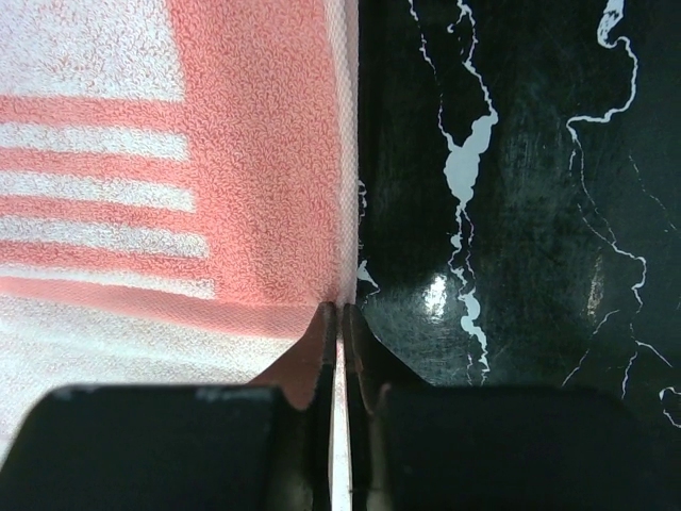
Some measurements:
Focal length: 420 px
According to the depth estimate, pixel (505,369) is 163 millimeters from the camera.
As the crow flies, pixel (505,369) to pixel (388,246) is 69 millimeters.
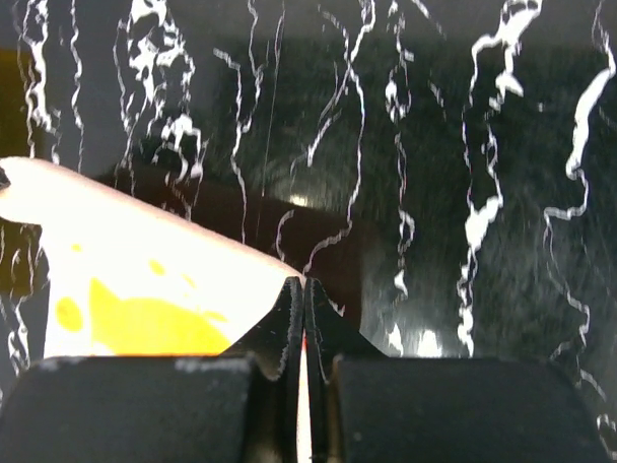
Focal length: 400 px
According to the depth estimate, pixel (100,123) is 281 millimeters from the camera.
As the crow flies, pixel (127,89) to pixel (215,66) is 70 millimeters.
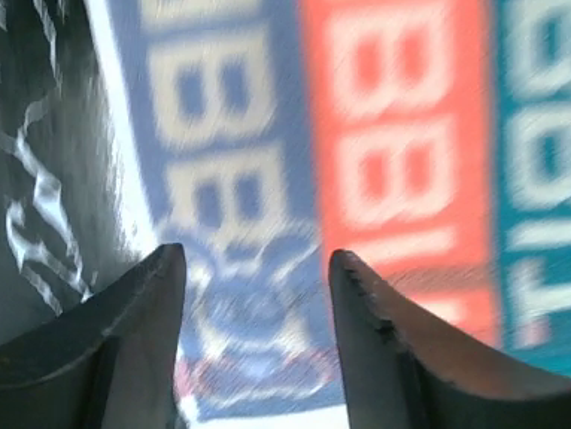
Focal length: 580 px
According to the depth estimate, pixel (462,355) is 83 millimeters from the camera.
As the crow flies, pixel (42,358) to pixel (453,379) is 53 millimeters.
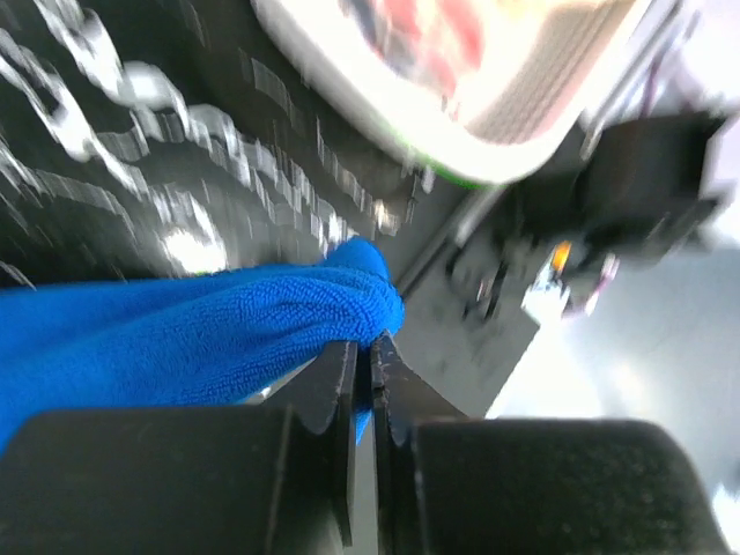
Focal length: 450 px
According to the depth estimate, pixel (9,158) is 228 millimeters from the camera.
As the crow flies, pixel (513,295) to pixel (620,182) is 131 millimeters.
